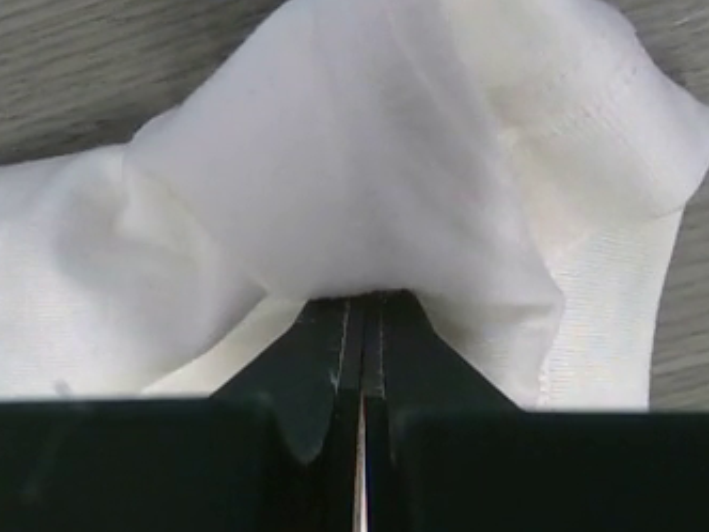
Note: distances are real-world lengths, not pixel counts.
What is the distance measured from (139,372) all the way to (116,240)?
25 millimetres

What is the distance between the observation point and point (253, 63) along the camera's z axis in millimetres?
125

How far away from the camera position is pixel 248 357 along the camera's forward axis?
0.15m

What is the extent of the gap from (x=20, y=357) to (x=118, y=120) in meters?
0.05

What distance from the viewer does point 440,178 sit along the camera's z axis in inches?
4.99

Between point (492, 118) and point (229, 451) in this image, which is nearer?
point (229, 451)

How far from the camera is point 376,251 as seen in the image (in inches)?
5.10

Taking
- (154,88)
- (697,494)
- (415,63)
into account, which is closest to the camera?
(697,494)

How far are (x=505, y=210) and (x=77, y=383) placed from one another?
8.4 cm

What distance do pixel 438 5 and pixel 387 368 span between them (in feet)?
0.18

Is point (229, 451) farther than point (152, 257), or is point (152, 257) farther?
point (152, 257)

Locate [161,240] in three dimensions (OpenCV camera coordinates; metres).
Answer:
(-0.033, -0.005, 0.144)

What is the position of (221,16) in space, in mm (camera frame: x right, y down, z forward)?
(-22, -41, 135)

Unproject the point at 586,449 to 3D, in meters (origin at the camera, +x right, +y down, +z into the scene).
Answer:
(0.009, 0.007, 0.035)

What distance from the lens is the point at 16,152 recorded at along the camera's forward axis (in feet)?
0.49

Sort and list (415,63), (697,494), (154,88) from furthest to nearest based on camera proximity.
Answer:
(154,88), (415,63), (697,494)

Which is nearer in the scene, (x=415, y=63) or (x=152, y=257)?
(x=415, y=63)

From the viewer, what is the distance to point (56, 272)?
149 millimetres

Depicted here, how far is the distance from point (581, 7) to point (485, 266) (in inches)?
1.64

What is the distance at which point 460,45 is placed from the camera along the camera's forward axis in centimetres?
12.3

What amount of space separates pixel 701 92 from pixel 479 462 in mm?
117

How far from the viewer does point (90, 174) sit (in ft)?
0.47

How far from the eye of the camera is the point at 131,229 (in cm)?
14.4
